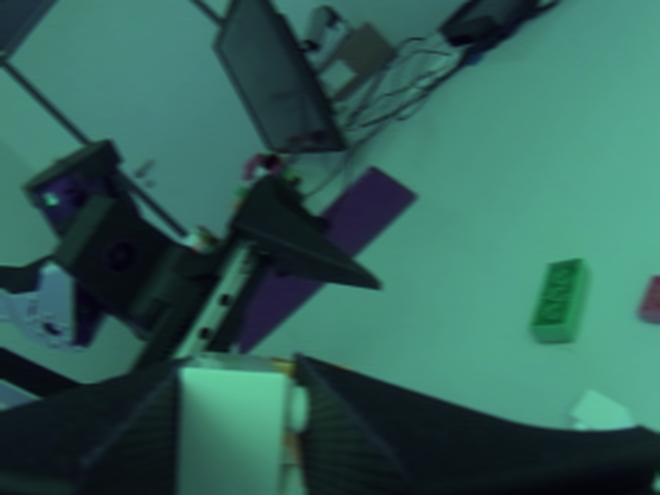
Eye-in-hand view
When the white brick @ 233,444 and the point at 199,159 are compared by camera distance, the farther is the point at 199,159.
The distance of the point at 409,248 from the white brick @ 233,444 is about 53 centimetres.
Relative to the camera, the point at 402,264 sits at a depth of 60 centimetres.
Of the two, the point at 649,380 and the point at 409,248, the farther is the point at 409,248.
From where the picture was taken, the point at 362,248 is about 71 centimetres away.
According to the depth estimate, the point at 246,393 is 11 centimetres from the camera.
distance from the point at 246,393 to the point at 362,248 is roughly 61 centimetres
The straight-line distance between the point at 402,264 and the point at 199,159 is 222 centimetres.
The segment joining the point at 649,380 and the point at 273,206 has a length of 25 centimetres.
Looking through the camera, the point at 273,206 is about 24 centimetres away.
